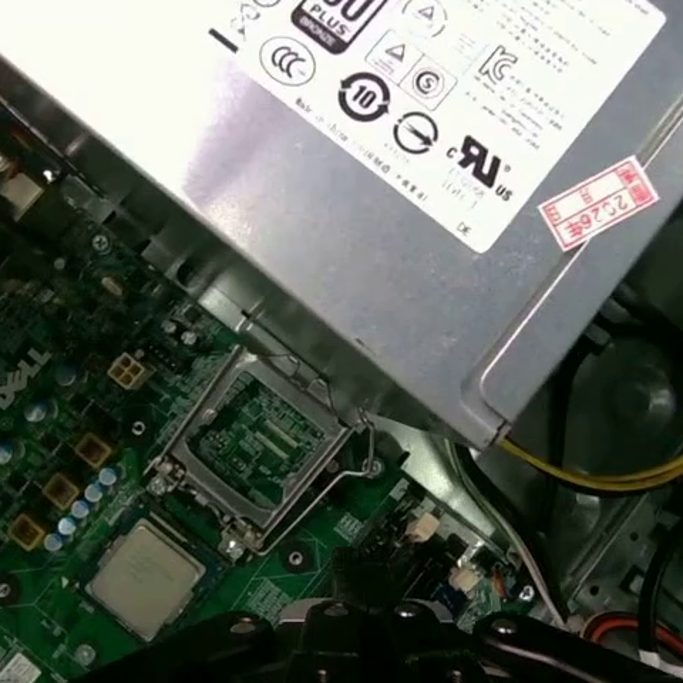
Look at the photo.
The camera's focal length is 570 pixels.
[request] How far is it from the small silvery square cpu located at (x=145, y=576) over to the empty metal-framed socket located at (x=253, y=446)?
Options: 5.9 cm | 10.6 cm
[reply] 5.9 cm
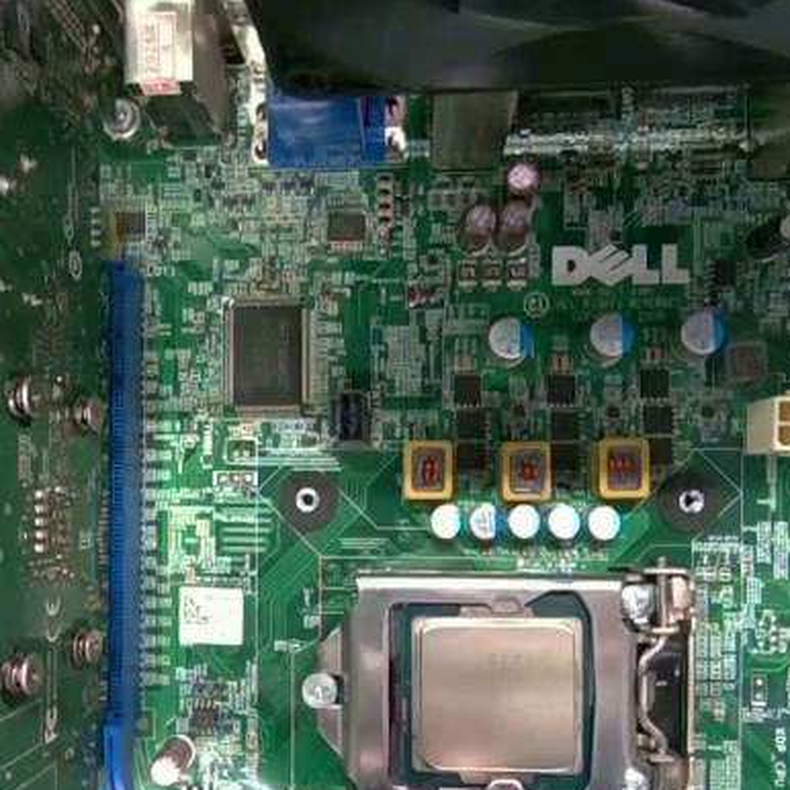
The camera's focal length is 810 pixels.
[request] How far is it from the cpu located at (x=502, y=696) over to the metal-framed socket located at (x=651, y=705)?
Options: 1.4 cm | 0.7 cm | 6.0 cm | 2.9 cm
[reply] 2.9 cm
